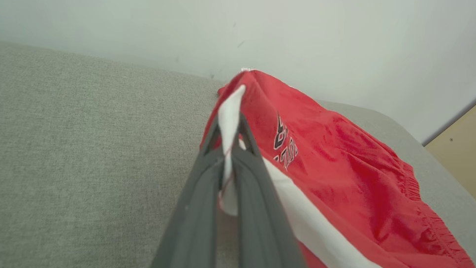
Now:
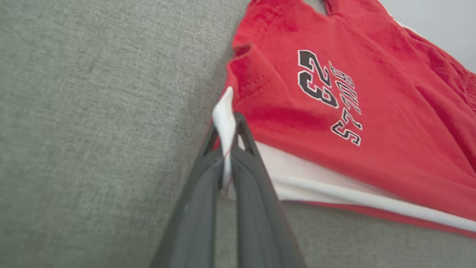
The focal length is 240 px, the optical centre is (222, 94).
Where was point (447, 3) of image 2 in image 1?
[357, 52]
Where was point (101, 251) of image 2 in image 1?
out of view
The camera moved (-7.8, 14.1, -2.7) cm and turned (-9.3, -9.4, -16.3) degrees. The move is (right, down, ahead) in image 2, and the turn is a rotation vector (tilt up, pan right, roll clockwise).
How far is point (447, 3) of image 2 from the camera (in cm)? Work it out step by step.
Match in image 1: (357, 52)
Lens distortion: too large to triangulate
Depth ≈ 56.9 cm
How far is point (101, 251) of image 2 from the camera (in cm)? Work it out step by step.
Match in image 1: out of view, so can't triangulate
Depth ≈ 7.4 cm
